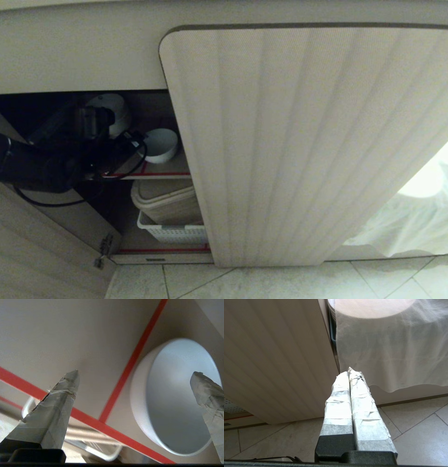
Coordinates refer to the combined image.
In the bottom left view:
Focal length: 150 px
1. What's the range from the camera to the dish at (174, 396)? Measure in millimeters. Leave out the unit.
189
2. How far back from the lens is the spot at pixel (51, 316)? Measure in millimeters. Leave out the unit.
154
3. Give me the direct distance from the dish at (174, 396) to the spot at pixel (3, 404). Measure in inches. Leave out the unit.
19.4
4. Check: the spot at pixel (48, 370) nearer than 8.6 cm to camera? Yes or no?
No.
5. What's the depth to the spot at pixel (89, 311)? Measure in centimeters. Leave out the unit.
17.2
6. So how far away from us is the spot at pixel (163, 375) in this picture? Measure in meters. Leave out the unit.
0.189
